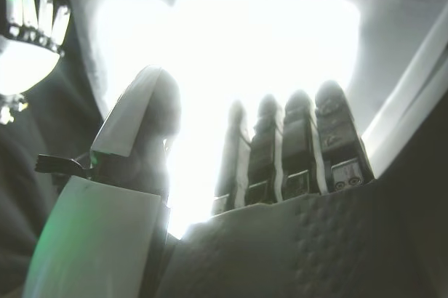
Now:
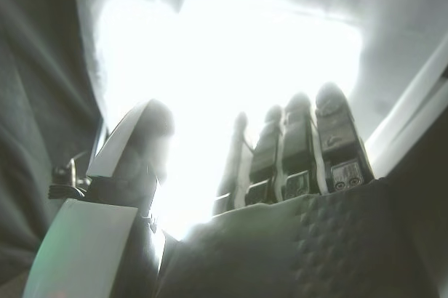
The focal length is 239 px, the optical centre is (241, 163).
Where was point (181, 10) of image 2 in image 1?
[174, 2]
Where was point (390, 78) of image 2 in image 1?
[391, 54]
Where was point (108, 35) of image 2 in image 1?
[104, 33]
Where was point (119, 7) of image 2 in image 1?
[114, 4]
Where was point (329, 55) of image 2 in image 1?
[326, 35]
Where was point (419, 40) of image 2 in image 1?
[419, 11]
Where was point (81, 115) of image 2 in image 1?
[81, 117]
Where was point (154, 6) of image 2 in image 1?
[148, 0]
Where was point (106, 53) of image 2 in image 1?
[103, 52]
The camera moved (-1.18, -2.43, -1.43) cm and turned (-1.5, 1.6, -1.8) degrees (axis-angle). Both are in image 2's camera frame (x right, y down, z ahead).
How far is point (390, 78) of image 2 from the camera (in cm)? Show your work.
Match in image 1: (391, 54)
Lens distortion: small
With the camera's turn undone = (391, 54) rotated by (1.5, -1.6, 1.8) degrees = (387, 53)
Disparity in y = 53 - 78 = -25 px
Pixels from centre = 53 - 163 = -110 px
Depth = (focal length * move down - pixels from centre * move ahead) / disparity = (239 * (-2.43) - (-110) * (-1.43)) / (-25) = (-580.77 - 157.3) / (-25) = -738.07 / (-25) = 29.5 cm
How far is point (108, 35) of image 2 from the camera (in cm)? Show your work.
Match in image 1: (104, 33)
Lens distortion: small
With the camera's turn undone = (104, 33) rotated by (1.5, -1.6, 1.8) degrees = (97, 18)
Disparity in y = 18 - 35 = -17 px
Pixels from centre = 18 - 163 = -145 px
Depth = (focal length * move down - pixels from centre * move ahead) / disparity = (239 * (-2.43) - (-145) * (-1.43)) / (-17) = (-580.77 - 207.35) / (-17) = -788.12 / (-17) = 46.4 cm
